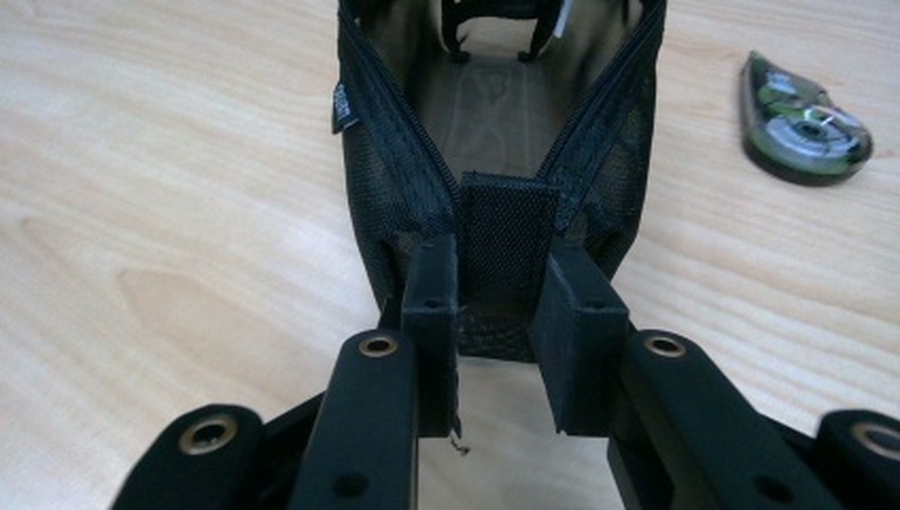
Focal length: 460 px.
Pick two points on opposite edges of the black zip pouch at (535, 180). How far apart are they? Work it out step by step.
Physical span ~ 7.6 cm
Opposite edges: (347, 180), (646, 180)
Apparent span = 646 - 347 = 299 px
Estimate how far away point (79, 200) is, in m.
0.20
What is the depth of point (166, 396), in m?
0.14
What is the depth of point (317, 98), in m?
0.25
